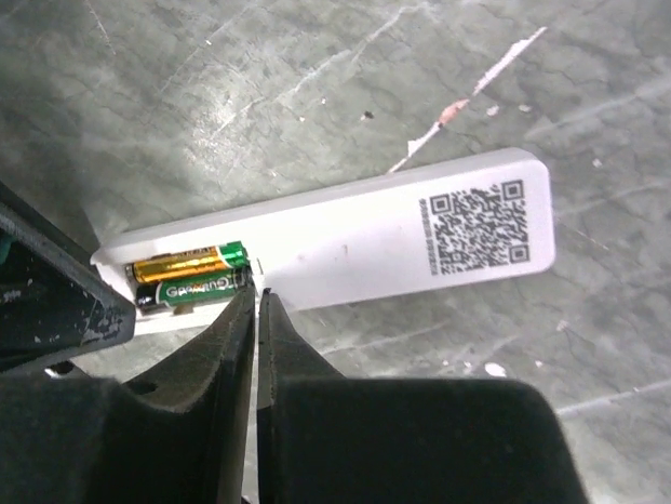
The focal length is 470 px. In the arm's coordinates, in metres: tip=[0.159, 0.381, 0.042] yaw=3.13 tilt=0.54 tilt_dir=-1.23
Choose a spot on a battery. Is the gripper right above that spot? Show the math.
Battery: at (219, 257)
Spot straight below the gripper: (275, 263)
Offset right in the picture ≈ -0.015 m
Offset up in the picture ≈ 0.010 m
Picture right, in the arm's axes = (cos(yaw), sin(yaw)) = (cos(3.13), sin(3.13)) = (-1.000, 0.012)
Picture up, in the arm's axes = (-sin(yaw), cos(yaw)) = (-0.012, -1.000)
Move = offset right · picture right + offset up · picture up = -0.015 · (-1.000, 0.012) + 0.010 · (-0.012, -1.000) = (0.015, -0.010) m
New position = tip + move = (0.159, 0.381) + (0.015, -0.010) = (0.174, 0.371) m
Distance to move = √(0.015² + (-0.010)²) = 0.018 m
Lined up (within 0.02 m)? 0.018 < 0.02, so yes
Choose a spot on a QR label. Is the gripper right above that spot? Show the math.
QR label: at (473, 220)
Spot straight below the gripper: (275, 263)
Offset right in the picture ≈ 0.063 m
Offset up in the picture ≈ 0.028 m
Picture right, in the arm's axes = (cos(yaw), sin(yaw)) = (cos(3.13), sin(3.13)) = (-1.000, 0.012)
Picture up, in the arm's axes = (-sin(yaw), cos(yaw)) = (-0.012, -1.000)
Move = offset right · picture right + offset up · picture up = 0.063 · (-1.000, 0.012) + 0.028 · (-0.012, -1.000) = (-0.063, -0.027) m
New position = tip + move = (0.159, 0.381) + (-0.063, -0.027) = (0.096, 0.354) m
Distance to move = √((-0.063)² + (-0.027)²) = 0.069 m
Lined up (within 0.02 m)? 0.069 ≥ 0.02, so no
